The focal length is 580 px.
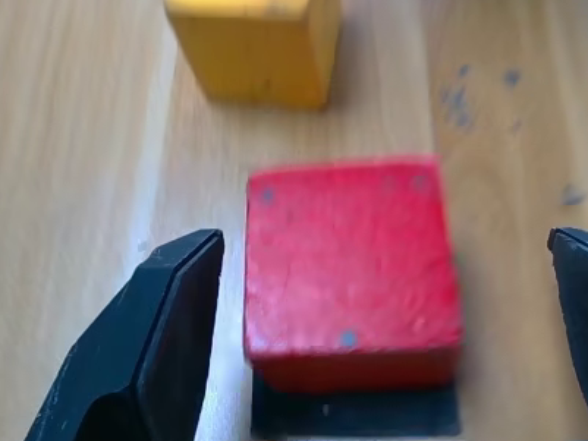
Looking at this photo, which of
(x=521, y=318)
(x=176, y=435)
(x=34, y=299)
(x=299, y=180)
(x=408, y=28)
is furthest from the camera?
(x=408, y=28)

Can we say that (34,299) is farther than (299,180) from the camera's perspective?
Yes

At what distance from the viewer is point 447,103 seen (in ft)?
0.548

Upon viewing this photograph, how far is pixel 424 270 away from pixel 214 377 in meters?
0.064

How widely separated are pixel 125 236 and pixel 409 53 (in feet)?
0.332

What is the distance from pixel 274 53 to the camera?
0.151m

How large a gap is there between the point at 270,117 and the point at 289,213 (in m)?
0.068

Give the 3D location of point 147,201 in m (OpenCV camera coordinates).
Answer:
(-0.042, -0.005, 0.168)

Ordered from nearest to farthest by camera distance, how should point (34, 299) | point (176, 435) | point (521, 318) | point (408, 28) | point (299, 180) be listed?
point (176, 435) < point (299, 180) < point (521, 318) < point (34, 299) < point (408, 28)

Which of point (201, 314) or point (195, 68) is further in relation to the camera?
point (195, 68)

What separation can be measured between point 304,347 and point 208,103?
10.2 cm

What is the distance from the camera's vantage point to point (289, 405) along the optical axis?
0.440ft

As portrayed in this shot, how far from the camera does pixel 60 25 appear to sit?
0.674 ft

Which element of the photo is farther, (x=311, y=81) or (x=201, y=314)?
(x=311, y=81)

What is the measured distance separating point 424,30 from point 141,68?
0.302ft

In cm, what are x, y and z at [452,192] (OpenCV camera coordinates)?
(4.3, -0.8, 15.4)

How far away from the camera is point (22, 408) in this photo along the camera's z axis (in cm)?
14.5

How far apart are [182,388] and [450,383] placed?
66mm

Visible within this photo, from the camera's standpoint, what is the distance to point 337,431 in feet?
0.426

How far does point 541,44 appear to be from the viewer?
171 millimetres

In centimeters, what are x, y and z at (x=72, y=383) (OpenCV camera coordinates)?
(-3.0, 2.2, 8.0)

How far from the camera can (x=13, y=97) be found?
19.3 centimetres

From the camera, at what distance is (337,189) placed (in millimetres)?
114
